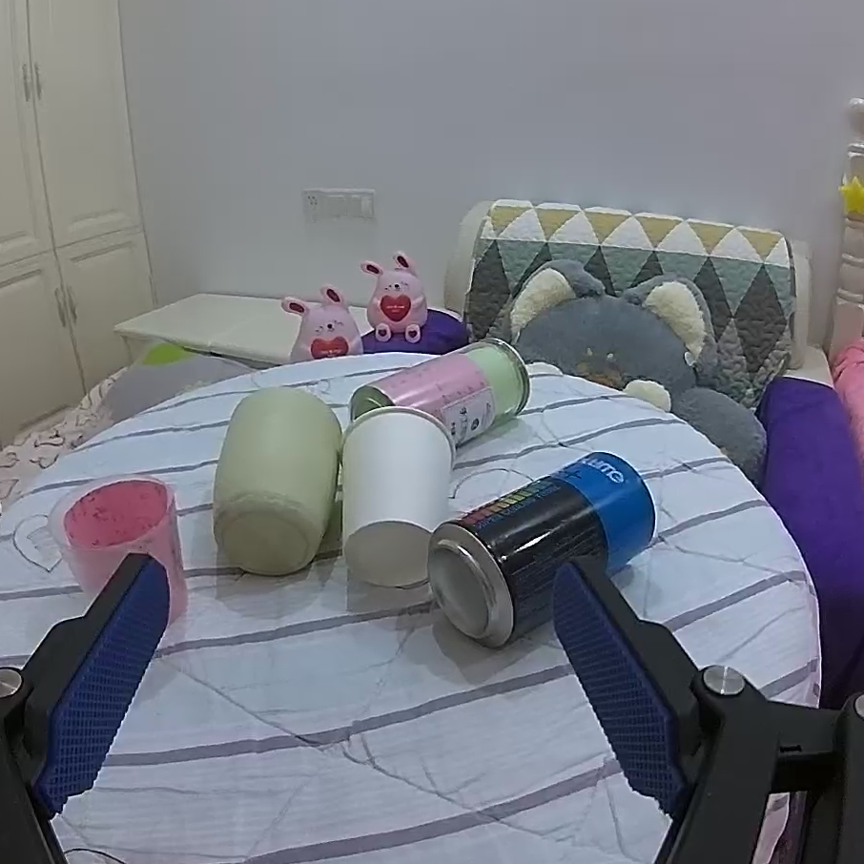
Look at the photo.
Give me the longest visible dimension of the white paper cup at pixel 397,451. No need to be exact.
11 cm
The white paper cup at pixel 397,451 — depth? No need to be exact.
33 cm
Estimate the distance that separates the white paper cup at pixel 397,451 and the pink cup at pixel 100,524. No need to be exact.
17 cm
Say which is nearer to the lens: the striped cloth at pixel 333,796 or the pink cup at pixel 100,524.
the striped cloth
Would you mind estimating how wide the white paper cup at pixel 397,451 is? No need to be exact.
6 cm
